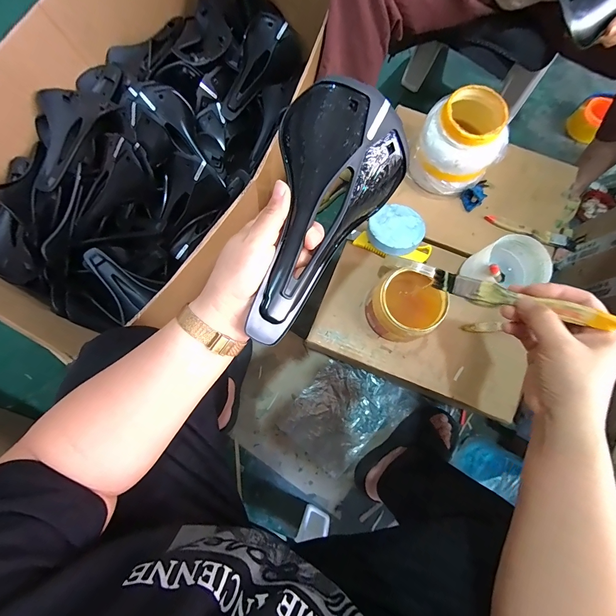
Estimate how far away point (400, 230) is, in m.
0.54
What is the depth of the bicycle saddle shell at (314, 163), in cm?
29.1
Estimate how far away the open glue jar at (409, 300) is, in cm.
50.0
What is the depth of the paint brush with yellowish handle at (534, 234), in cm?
56.0
